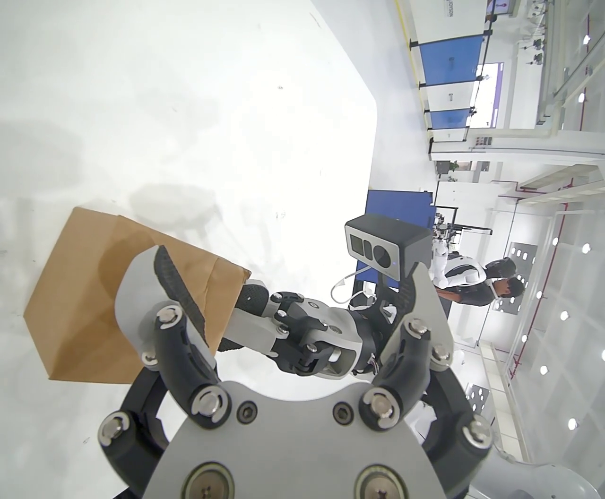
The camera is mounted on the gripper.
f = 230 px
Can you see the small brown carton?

yes

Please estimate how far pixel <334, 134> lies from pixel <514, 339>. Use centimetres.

897.6

